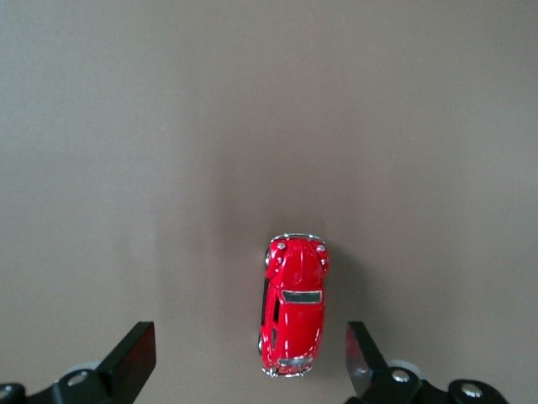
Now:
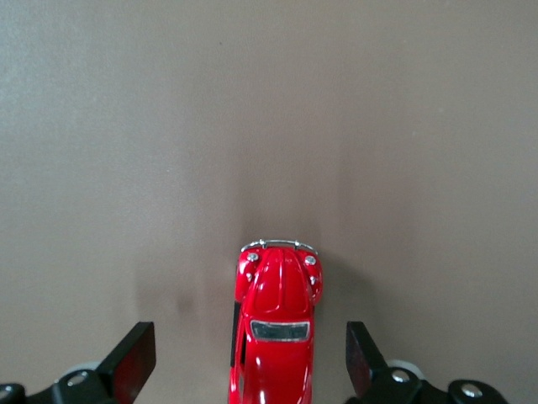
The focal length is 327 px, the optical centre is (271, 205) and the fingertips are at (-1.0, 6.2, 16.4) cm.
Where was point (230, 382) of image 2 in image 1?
[261, 336]
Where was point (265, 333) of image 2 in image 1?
[291, 298]
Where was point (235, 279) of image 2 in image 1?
[266, 262]
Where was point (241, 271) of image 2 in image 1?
[272, 256]
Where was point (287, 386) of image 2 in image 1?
[304, 336]
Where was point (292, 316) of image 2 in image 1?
[309, 287]
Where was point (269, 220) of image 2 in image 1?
[289, 218]
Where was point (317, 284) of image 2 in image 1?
[326, 264]
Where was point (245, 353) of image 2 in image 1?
[278, 312]
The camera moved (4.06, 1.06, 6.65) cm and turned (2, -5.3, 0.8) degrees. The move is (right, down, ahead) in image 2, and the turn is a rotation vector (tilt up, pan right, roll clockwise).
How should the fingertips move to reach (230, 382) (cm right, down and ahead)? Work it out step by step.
Match in image 1: (261, 336)
Lens distortion: small
With the camera's turn undone = (261, 336) rotated by (-2, 5.3, -0.8) degrees = (293, 350)
Parallax in x = 293 − 230 = 63 px
Pixels from centre = 293 − 271 = 22 px
Depth = (focal length × move right − pixels from centre × move ahead) / parallax = (327 × 4.06 − 22 × 6.65) / 63 = (1327.62 − 146.3) / 63 = 1181.32 / 63 = 18.8 cm
Right of the camera = (x − centre x) × depth / focal length = (230 − 271) × 18.8 / 327 = -2.4 cm
Down from the camera = (y − centre y) × depth / focal length = (382 − 205) × 18.8 / 327 = 10.2 cm
Offset = (right, down, depth) − fingertips = (-2.4, 10.2, 18.8) − (-1.0, 6.2, 16.4) = (-1.4, 4.0, 2.4) cm
Between the fingers? no
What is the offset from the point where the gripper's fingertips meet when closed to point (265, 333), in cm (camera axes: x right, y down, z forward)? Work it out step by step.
Match in image 1: (291, 298)
Lens distortion: small
With the camera's turn undone = (291, 298) rotated by (-2, 5.3, -0.8) degrees = (323, 311)
Parallax in x = 323 − 265 = 58 px
Pixels from centre = 323 − 271 = 52 px
Depth = (focal length × move right − pixels from centre × move ahead) / parallax = (327 × 4.06 − 52 × 6.65) / 58 = (1327.62 − 345.8) / 58 = 981.82 / 58 = 16.9 cm
Right of the camera = (x − centre x) × depth / focal length = (265 − 271) × 16.9 / 327 = -0.3 cm
Down from the camera = (y − centre y) × depth / focal length = (333 − 205) × 16.9 / 327 = 6.6 cm
Offset = (right, down, depth) − fingertips = (-0.3, 6.6, 16.9) − (-1.0, 6.2, 16.4) = (0.7, 0.4, 0.5) cm
Between the fingers? maybe
